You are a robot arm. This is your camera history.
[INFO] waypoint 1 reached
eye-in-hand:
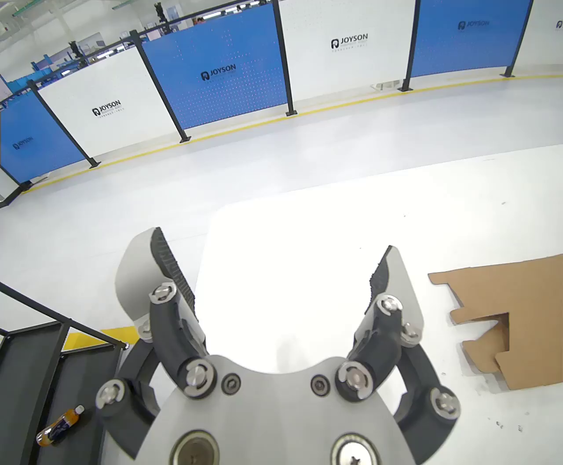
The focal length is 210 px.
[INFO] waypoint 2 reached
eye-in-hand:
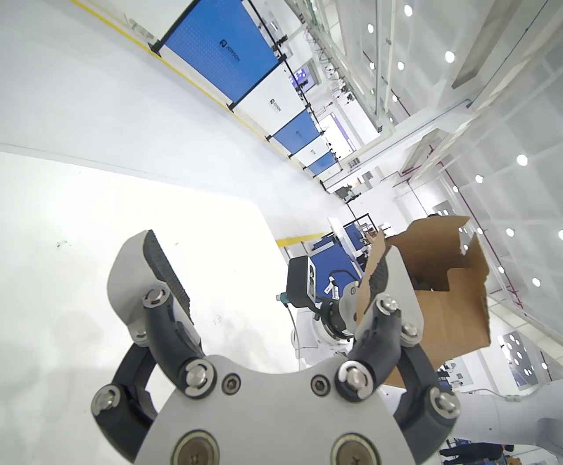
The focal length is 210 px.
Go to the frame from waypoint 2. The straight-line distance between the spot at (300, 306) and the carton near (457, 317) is 0.6ft.
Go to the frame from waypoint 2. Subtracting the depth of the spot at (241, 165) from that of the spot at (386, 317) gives -8.7ft.
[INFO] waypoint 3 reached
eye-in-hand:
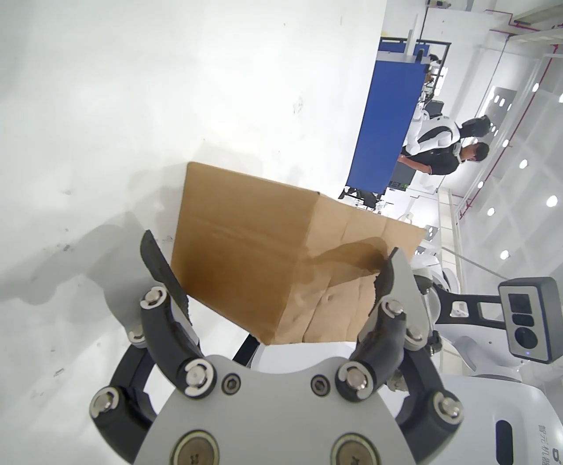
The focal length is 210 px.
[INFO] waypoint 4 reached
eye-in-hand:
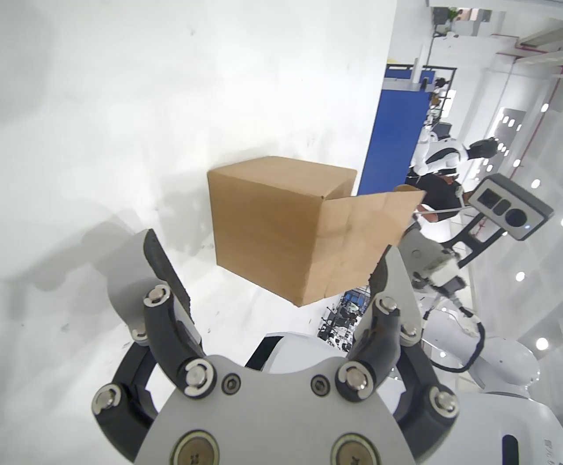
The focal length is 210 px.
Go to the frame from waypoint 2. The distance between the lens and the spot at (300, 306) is 0.9ft.
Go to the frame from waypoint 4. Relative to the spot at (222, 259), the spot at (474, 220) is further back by 0.2ft.
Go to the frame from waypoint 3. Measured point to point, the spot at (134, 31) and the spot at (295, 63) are 0.5ft apart.
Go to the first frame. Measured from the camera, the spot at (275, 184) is 5.7ft away.
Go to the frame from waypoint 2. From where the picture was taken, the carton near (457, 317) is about 0.5ft away.
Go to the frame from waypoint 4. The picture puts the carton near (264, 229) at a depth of 0.4ft.
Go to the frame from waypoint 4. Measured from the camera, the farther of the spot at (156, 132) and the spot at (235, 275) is the spot at (235, 275).
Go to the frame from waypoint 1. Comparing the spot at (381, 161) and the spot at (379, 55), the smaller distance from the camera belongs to the spot at (381, 161).
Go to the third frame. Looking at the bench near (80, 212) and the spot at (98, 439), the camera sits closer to the bench near (80, 212).
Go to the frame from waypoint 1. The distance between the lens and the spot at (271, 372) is 0.8ft.
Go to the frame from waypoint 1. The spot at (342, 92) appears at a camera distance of 8.2ft.
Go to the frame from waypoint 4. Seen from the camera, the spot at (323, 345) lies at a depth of 1.7ft.
